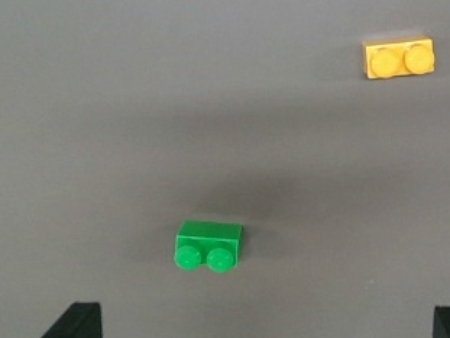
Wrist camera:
Query: In the picture, if the green brick at 209,244 slid a little to the left, would the sideways gap between the green brick at 209,244 and the yellow block at 408,55 widen?
[1] yes [2] no
Result: 1
Query: Which way, leftward or rightward in the camera's view, must the green brick at 209,244 be slid to knock into the yellow block at 408,55?
[1] rightward [2] leftward
Result: 1
